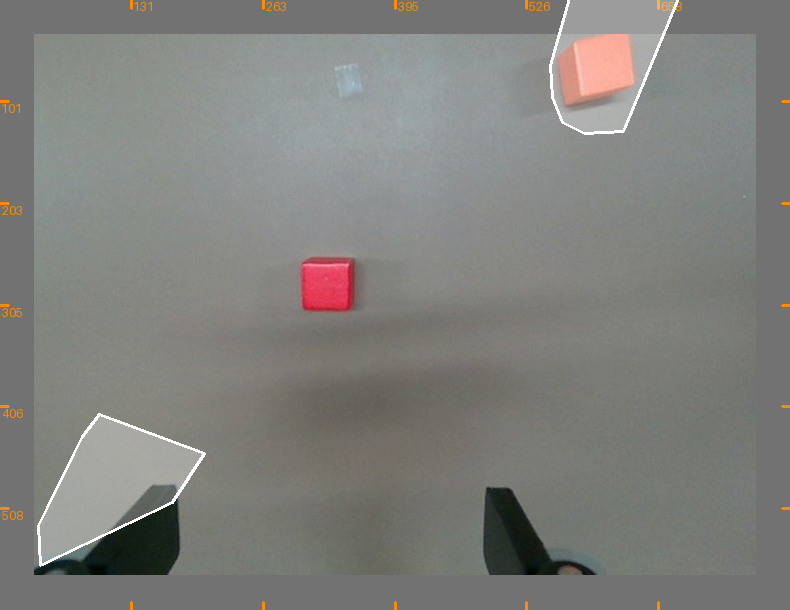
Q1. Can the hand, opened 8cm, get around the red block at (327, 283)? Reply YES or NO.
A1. YES

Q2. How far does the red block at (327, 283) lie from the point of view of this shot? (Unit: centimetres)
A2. 52.0

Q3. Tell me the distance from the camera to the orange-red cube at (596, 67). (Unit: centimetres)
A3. 47.1

